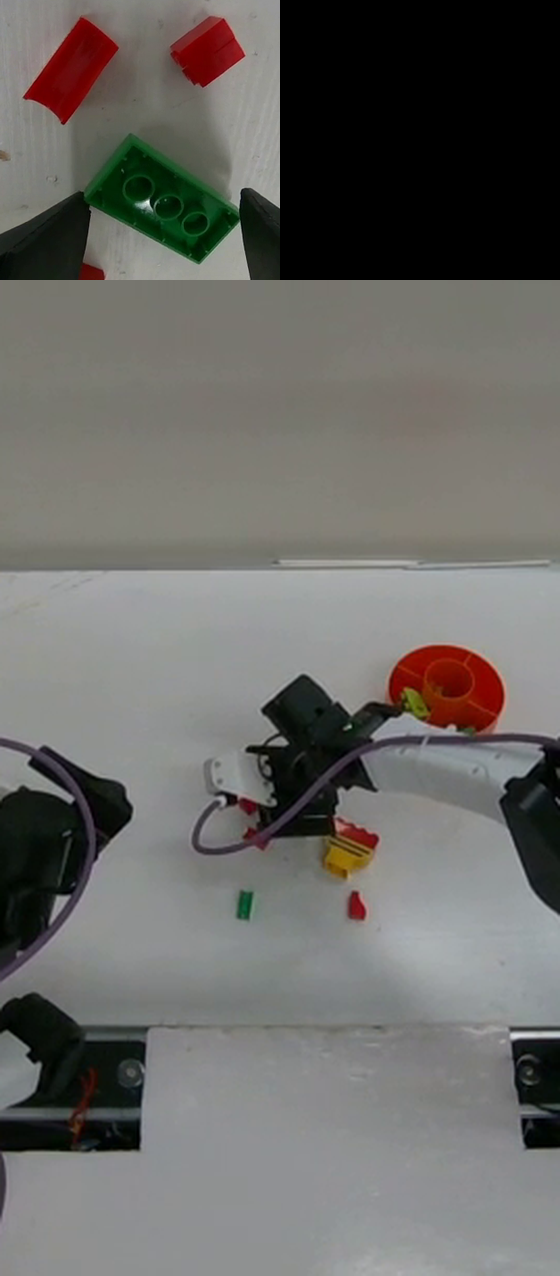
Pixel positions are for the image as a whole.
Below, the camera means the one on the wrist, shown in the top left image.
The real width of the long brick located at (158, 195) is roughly 3.2 centimeters.
